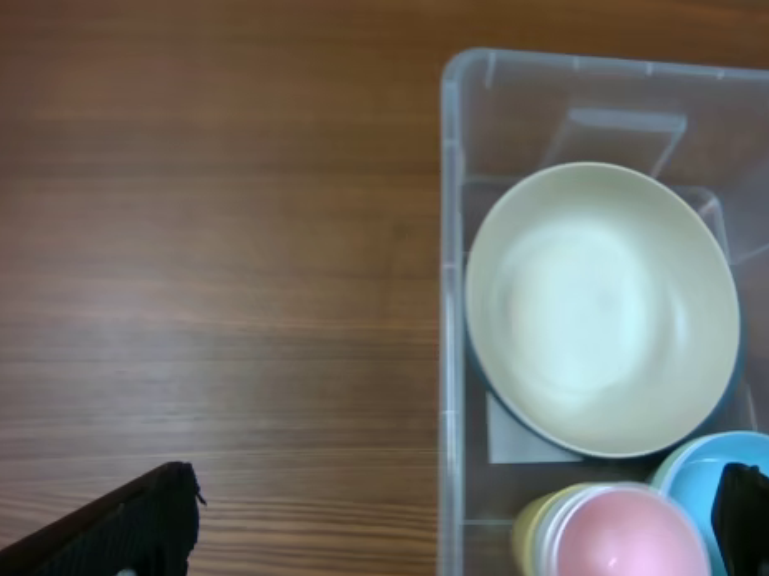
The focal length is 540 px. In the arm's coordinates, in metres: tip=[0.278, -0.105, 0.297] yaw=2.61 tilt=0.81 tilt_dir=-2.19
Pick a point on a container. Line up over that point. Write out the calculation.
Container: at (736, 133)
Going straight down, the gripper lands at: (417, 493)
Gap right in the picture ≈ 0.227 m
Gap up in the picture ≈ 0.254 m
Picture right, in the arm's axes = (cos(yaw), sin(yaw)) = (cos(2.61), sin(2.61)) = (-0.862, 0.507)
Picture up, in the arm's axes = (-sin(yaw), cos(yaw)) = (-0.507, -0.862)
Move = gap right × picture right + gap up × picture up = 0.227 × (-0.862, 0.507) + 0.254 × (-0.507, -0.862) = (-0.324, -0.104) m
Goal = tip + move = (0.278, -0.105) + (-0.324, -0.104) = (-0.046, -0.209) m
Distance to move = √((-0.324)² + (-0.104)²) = 0.340 m
Lined up before the move (within 0.02 m)? 0.340 ≥ 0.02, so no
